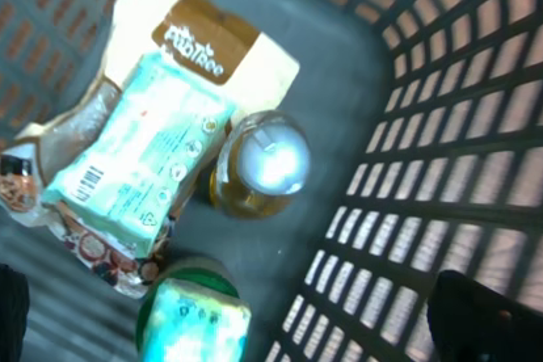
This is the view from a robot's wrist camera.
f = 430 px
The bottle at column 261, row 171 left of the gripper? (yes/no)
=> no
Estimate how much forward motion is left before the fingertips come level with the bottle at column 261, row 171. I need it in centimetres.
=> approximately 8.4 cm
